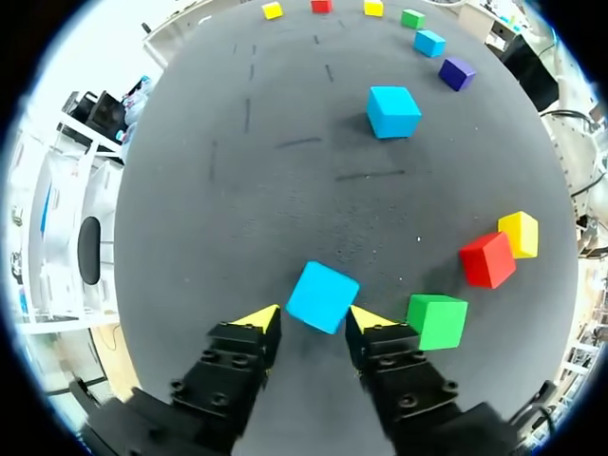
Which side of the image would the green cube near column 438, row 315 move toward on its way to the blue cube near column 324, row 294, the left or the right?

Left.

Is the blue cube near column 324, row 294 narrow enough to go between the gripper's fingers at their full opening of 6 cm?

Yes.

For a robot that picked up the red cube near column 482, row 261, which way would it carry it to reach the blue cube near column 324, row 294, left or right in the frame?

Left.

